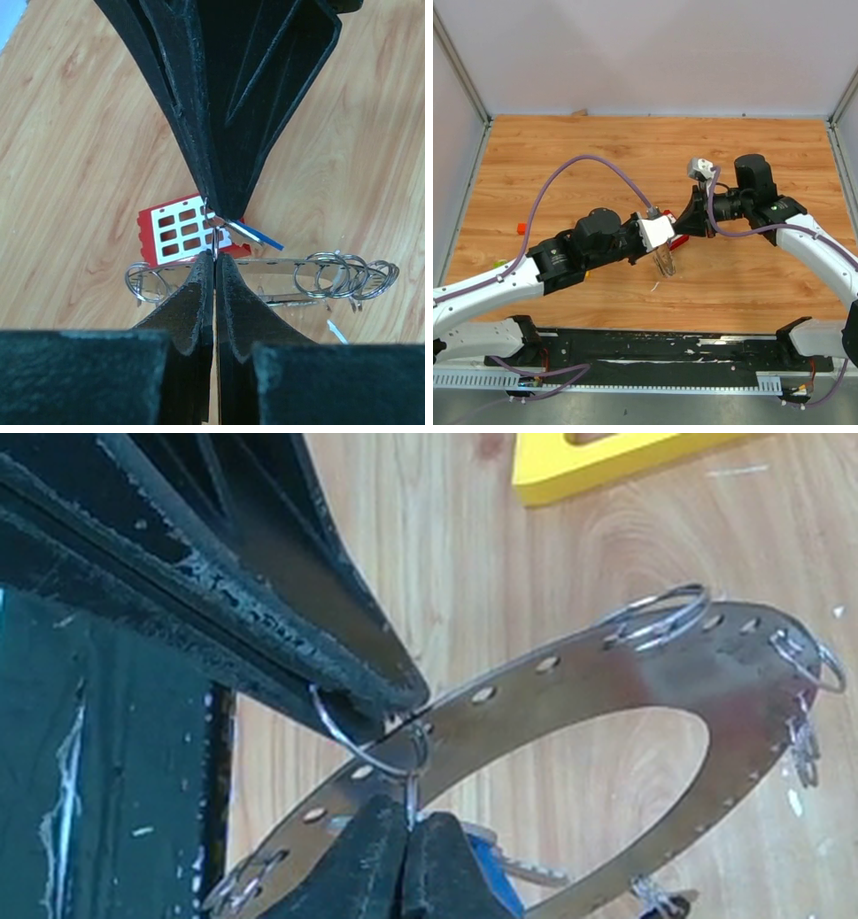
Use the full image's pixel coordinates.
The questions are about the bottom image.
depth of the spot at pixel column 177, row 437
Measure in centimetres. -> 14.8 centimetres
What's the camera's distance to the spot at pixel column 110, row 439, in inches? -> 5.0 inches
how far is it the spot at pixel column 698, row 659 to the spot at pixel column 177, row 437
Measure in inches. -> 3.6 inches
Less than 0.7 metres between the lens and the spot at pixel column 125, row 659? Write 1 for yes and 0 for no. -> 1
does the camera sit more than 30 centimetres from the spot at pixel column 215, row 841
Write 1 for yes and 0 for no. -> 1
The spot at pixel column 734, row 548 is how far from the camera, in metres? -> 0.383 metres
